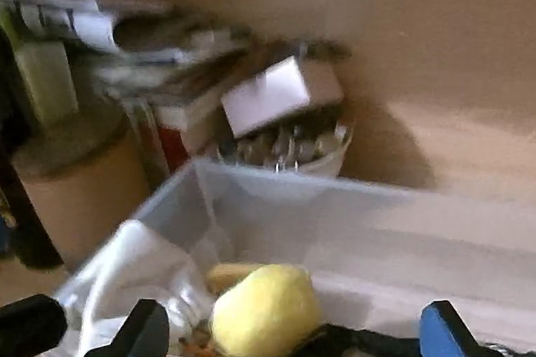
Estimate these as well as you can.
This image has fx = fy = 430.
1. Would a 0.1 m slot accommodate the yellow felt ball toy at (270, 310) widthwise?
Yes
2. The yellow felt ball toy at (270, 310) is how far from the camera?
Approx. 185 mm
